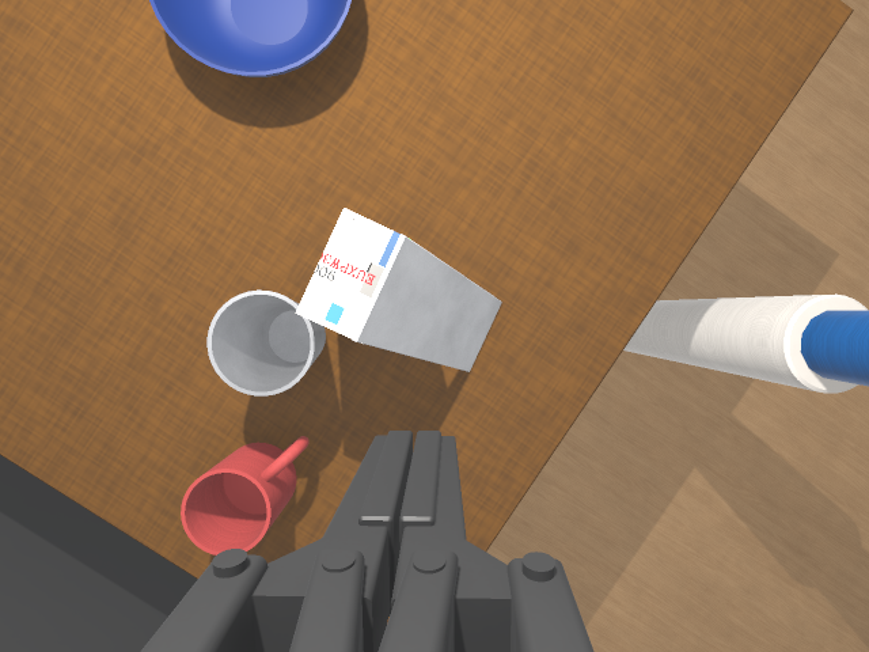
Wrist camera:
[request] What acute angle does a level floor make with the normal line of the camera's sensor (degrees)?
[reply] Approximately 88 degrees
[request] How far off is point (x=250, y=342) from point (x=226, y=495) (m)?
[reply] Approximately 0.15 metres
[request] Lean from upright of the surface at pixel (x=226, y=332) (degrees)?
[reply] Approximately 7 degrees
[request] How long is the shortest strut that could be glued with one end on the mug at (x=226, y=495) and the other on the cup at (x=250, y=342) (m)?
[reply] Approximately 0.05 metres
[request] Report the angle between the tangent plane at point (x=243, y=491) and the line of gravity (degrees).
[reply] Approximately 90 degrees
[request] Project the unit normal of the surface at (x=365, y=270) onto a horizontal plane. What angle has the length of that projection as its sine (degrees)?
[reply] Approximately 0 degrees
